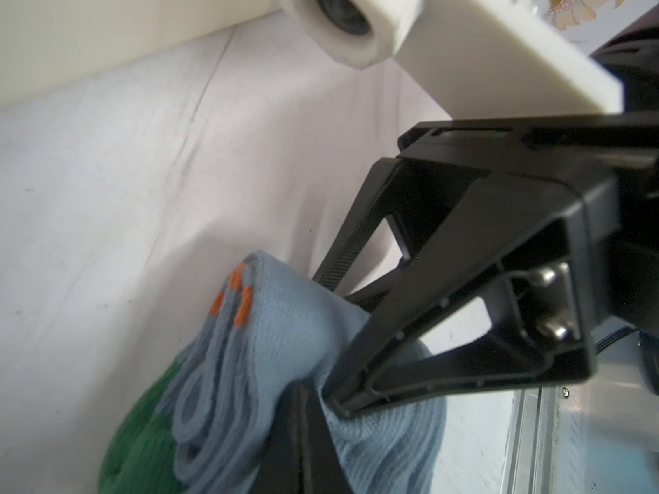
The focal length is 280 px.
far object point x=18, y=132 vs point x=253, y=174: Point x=253, y=174
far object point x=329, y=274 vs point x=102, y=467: Point x=329, y=274
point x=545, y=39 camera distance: 7.9 centimeters
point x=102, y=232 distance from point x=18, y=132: 3.5 centimeters
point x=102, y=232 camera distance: 8.1 centimeters
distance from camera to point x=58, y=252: 7.4 centimeters
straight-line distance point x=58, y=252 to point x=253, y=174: 7.4 centimeters
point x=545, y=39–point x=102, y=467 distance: 16.3 centimeters
